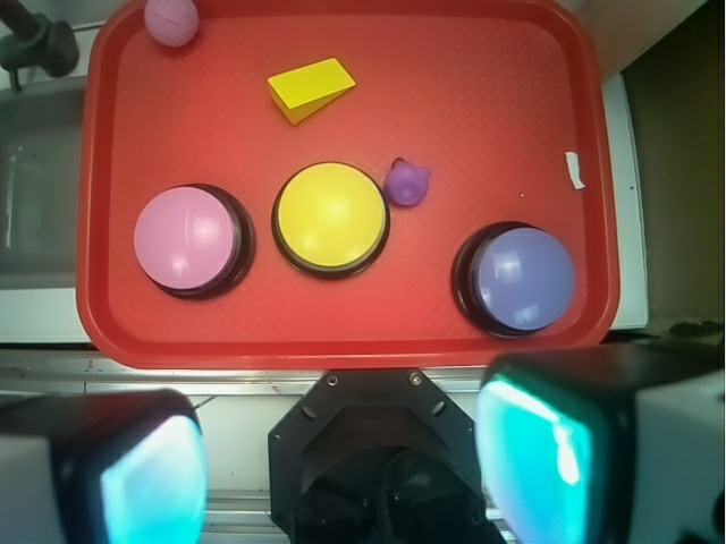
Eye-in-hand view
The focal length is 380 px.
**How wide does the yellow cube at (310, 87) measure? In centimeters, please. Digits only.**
3.4

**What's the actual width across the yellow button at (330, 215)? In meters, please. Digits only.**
0.077

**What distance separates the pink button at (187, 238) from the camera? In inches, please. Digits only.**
9.7

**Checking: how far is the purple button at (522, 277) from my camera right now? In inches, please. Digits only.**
9.8

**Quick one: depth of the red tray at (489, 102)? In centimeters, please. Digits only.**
29.2

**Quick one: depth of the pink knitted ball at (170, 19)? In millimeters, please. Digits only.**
260

